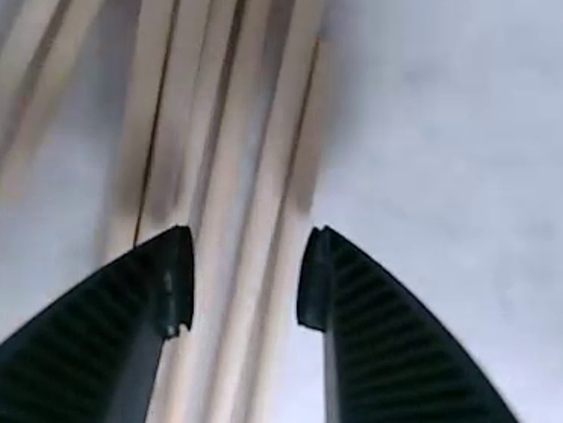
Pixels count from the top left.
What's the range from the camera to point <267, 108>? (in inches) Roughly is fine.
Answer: 5
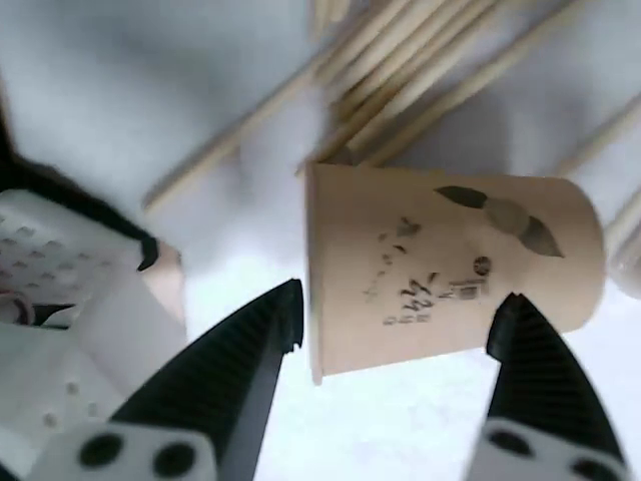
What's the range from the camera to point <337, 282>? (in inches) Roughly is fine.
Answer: 5
